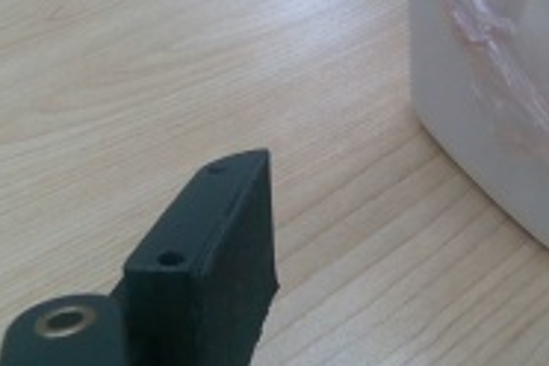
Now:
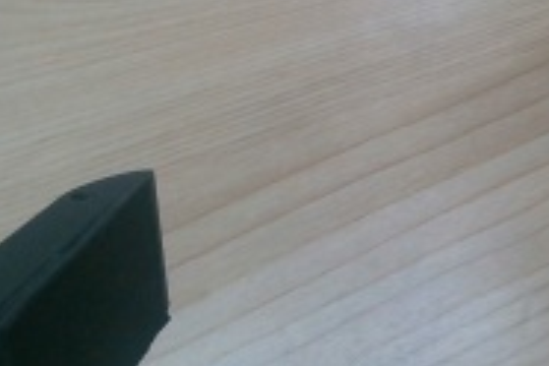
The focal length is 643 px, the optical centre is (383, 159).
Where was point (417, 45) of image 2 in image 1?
hidden
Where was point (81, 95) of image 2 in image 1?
out of view
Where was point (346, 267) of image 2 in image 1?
out of view
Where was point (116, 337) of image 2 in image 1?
on the gripper
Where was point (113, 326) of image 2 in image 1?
on the gripper
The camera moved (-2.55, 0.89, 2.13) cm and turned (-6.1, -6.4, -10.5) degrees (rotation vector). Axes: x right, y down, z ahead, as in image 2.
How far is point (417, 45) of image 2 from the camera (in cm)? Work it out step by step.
Same point in image 1: hidden, so can't triangulate
Estimated depth ≈ 20.6 cm
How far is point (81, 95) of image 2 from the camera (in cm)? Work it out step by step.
Same point in image 1: out of view, so can't triangulate
Estimated depth ≈ 19.1 cm
